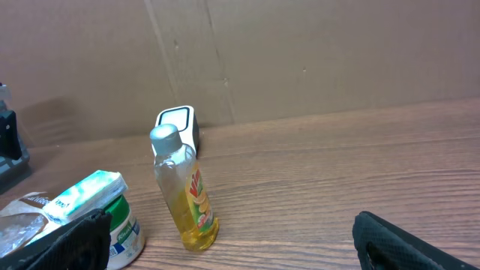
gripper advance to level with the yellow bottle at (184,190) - 6.0 inches
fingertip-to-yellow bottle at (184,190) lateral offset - left by 2.5 inches
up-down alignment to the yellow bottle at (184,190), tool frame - down by 4.1 inches
